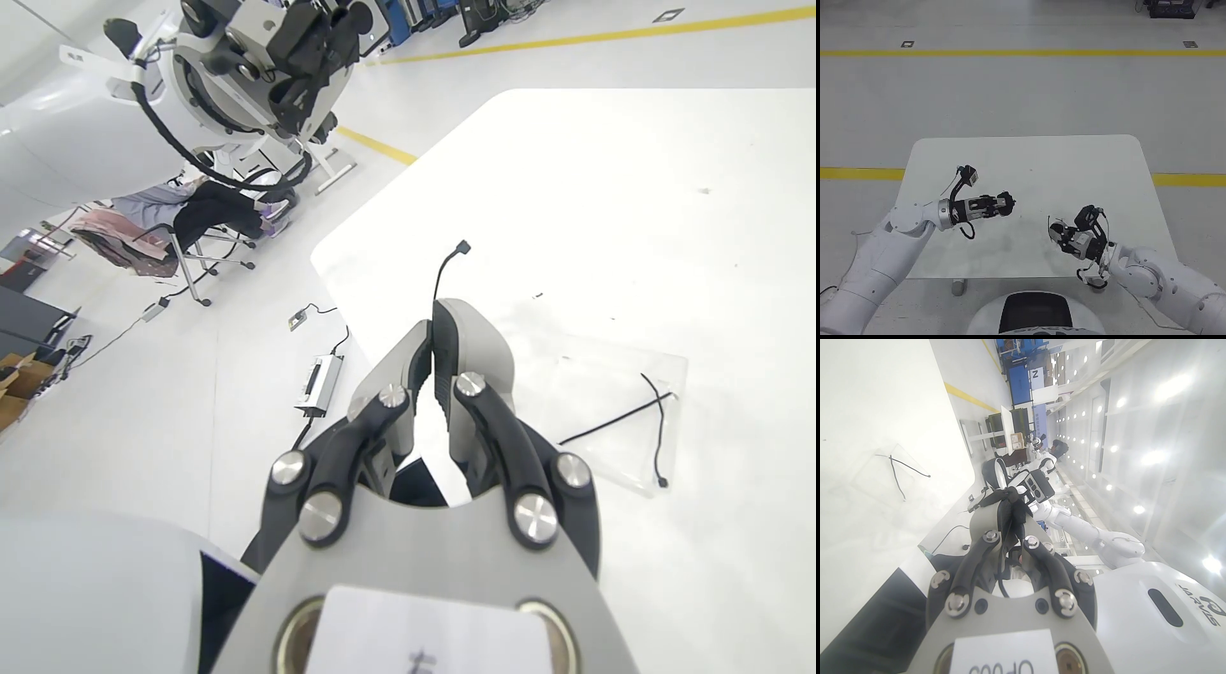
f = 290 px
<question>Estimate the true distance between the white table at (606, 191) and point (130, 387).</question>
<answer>129.1 inches.</answer>
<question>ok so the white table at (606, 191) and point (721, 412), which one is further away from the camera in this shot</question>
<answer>The white table at (606, 191).</answer>
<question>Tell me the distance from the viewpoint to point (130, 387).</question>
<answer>88.0 inches.</answer>
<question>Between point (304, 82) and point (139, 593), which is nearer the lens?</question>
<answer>Point (304, 82).</answer>
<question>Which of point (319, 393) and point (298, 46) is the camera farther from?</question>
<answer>Point (319, 393).</answer>
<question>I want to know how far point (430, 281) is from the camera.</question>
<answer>16.4 inches.</answer>
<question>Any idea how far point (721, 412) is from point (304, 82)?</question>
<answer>13.3 inches.</answer>
